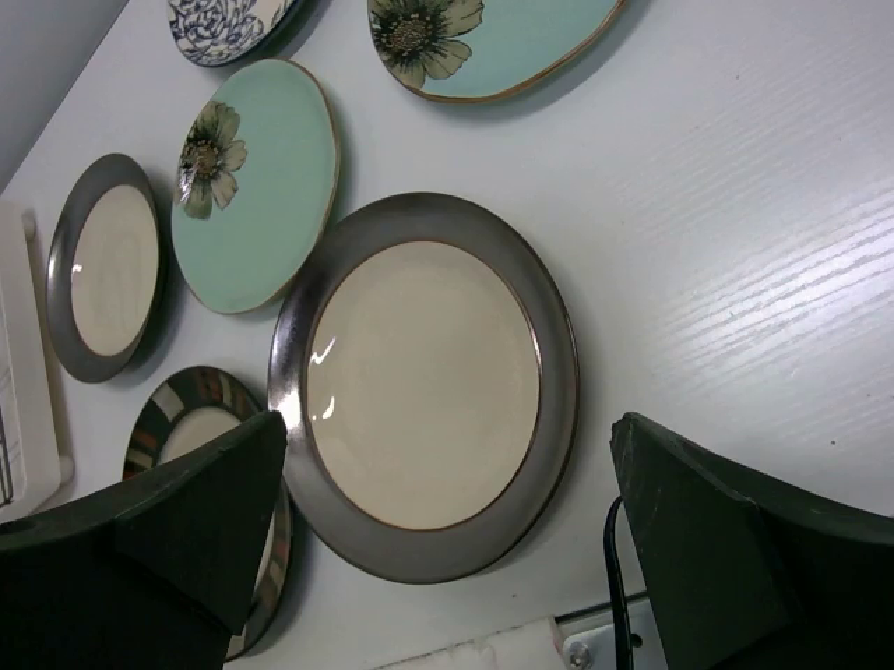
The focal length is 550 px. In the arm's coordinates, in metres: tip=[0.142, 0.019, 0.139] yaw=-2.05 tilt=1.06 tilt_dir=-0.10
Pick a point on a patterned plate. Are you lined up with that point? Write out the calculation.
Patterned plate: pixel (200, 404)
Going straight down, the gripper lands at: (617, 406)
Error right in the picture ≈ -0.334 m
Error up in the picture ≈ -0.001 m
Picture right, in the arm's axes = (cos(yaw), sin(yaw)) = (cos(-2.05), sin(-2.05)) = (-0.461, -0.887)
Picture up, in the arm's axes = (-sin(yaw), cos(yaw)) = (0.887, -0.461)
Move = error right × picture right + error up × picture up = -0.334 × (-0.461, -0.887) + (-0.001) × (0.887, -0.461) = (0.153, 0.297) m
Goal = tip + move = (0.142, 0.019) + (0.153, 0.297) = (0.295, 0.316) m
Length of the move = √(0.153² + 0.297²) = 0.334 m
Lined up (within 0.02 m)? 0.334 ≥ 0.02, so no
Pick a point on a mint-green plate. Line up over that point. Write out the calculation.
Mint-green plate: pixel (259, 159)
Going straight down, the gripper lands at: (617, 406)
Error right in the picture ≈ -0.279 m
Error up in the picture ≈ 0.193 m
Picture right, in the arm's axes = (cos(yaw), sin(yaw)) = (cos(-2.05), sin(-2.05)) = (-0.461, -0.887)
Picture up, in the arm's axes = (-sin(yaw), cos(yaw)) = (0.887, -0.461)
Move = error right × picture right + error up × picture up = -0.279 × (-0.461, -0.887) + 0.193 × (0.887, -0.461) = (0.300, 0.159) m
Goal = tip + move = (0.142, 0.019) + (0.300, 0.159) = (0.442, 0.178) m
Length of the move = √(0.300² + 0.159²) = 0.340 m
Lined up already (within 0.02 m)? 0.340 ≥ 0.02, so no
